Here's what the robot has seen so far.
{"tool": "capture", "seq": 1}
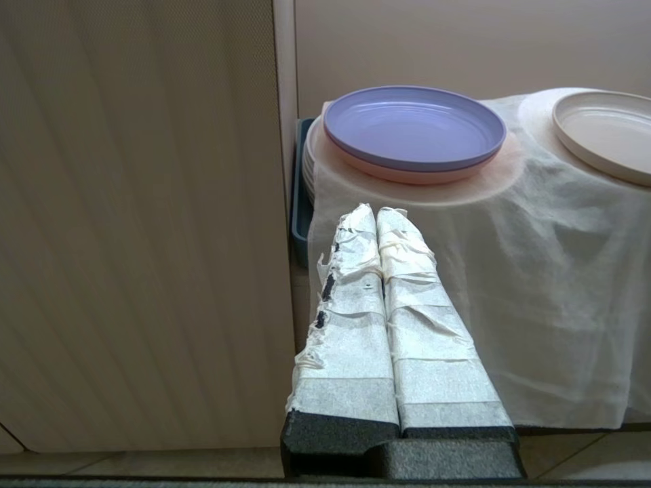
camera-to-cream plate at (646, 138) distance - 53 cm
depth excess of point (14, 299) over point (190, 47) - 17 cm
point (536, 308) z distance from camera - 44 cm
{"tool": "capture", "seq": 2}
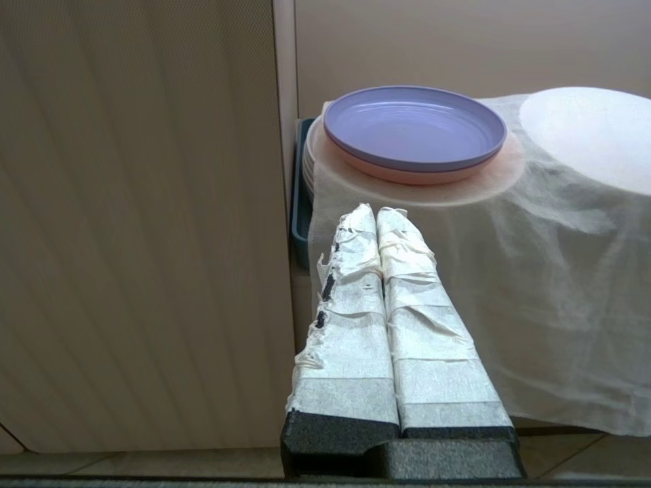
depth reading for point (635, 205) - 44 cm
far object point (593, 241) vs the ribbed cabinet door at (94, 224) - Point (593, 241)
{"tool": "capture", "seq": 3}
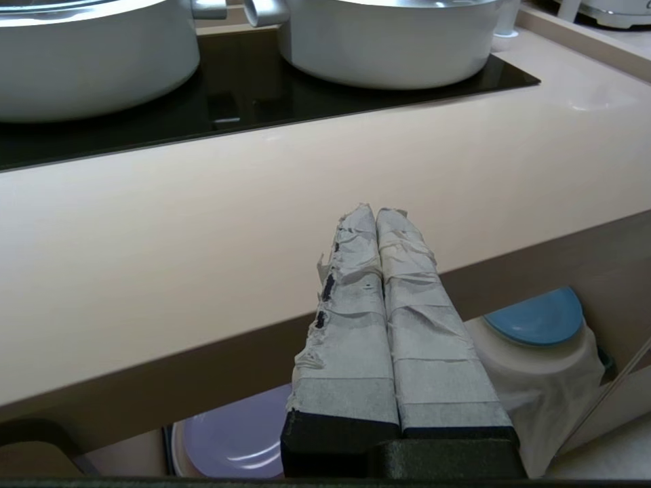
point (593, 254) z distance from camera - 43 cm
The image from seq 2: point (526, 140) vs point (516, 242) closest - Point (516, 242)
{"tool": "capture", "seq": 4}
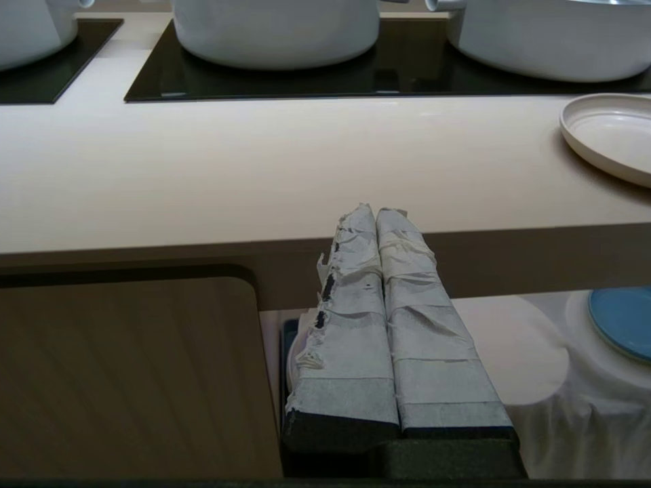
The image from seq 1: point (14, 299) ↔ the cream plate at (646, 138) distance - 73 cm
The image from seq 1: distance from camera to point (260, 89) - 30 cm
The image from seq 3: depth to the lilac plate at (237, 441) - 66 cm
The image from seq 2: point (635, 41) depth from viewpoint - 65 cm
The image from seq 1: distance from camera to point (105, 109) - 31 cm
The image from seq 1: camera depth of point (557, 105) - 55 cm
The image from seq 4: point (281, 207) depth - 41 cm
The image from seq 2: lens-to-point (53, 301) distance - 45 cm
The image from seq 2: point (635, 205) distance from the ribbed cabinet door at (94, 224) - 52 cm
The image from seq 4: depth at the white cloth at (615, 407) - 74 cm
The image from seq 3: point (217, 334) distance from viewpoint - 30 cm
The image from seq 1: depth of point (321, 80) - 70 cm
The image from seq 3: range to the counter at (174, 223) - 38 cm
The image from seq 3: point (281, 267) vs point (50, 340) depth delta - 5 cm
